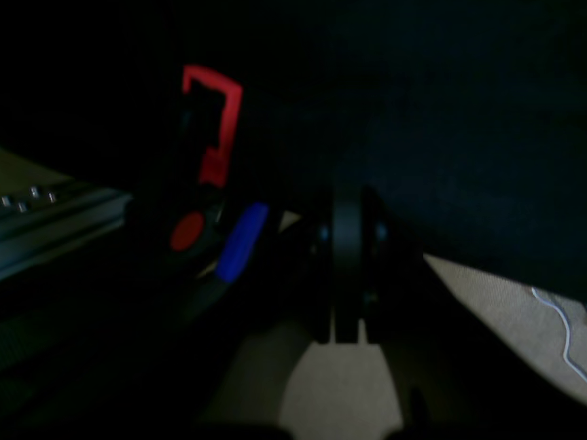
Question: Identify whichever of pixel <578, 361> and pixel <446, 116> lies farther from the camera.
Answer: Farther: pixel <578, 361>

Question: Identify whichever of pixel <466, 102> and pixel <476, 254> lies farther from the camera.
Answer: Farther: pixel <476, 254>

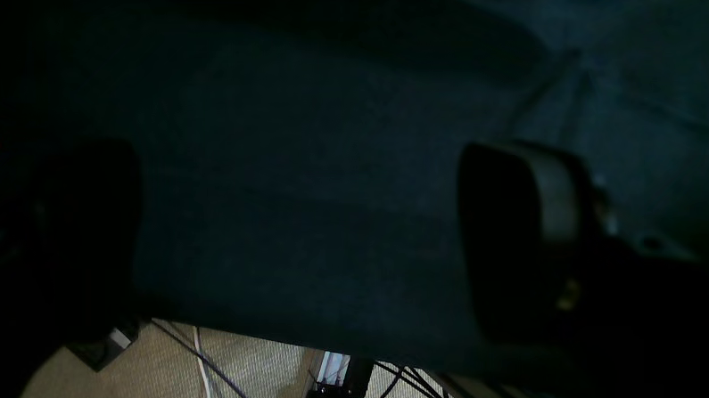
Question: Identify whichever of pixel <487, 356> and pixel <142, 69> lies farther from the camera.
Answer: Farther: pixel <487, 356>

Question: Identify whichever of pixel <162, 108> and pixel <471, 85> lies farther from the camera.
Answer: Farther: pixel <471, 85>

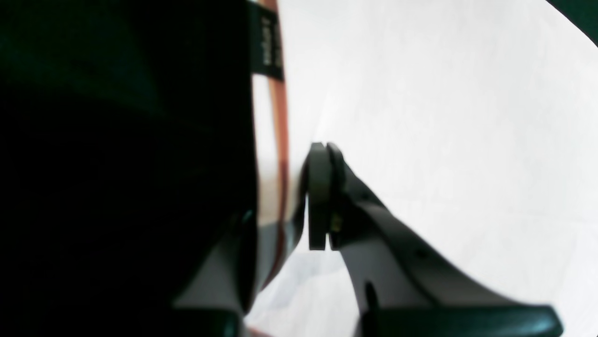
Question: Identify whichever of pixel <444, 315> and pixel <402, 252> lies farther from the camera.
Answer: Farther: pixel <402, 252>

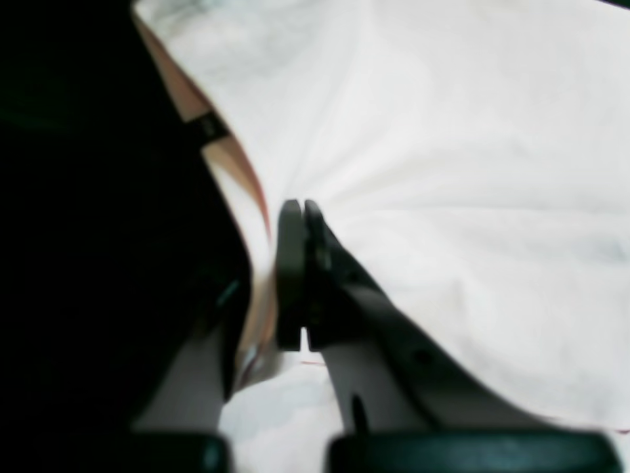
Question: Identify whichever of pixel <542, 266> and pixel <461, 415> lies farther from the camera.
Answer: Farther: pixel <542, 266>

